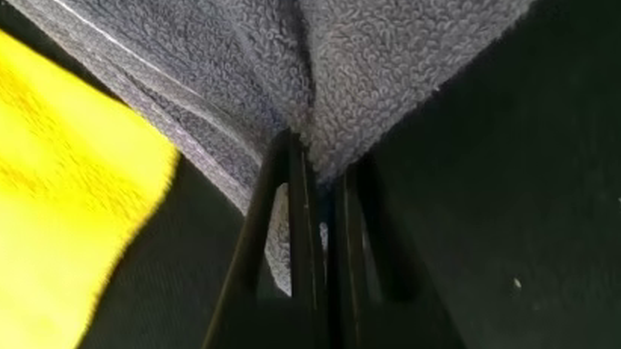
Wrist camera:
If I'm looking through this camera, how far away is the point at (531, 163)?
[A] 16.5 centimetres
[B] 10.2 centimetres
A
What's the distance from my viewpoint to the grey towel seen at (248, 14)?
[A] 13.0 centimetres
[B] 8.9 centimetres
A
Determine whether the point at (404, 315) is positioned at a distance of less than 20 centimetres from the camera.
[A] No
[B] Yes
B
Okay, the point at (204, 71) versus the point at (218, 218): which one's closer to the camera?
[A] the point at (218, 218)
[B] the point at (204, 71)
B
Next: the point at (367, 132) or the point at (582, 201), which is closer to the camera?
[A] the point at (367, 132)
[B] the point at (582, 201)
A
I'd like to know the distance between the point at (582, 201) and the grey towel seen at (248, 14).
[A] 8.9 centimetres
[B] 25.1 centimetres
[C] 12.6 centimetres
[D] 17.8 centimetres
C
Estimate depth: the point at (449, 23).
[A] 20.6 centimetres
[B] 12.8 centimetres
B
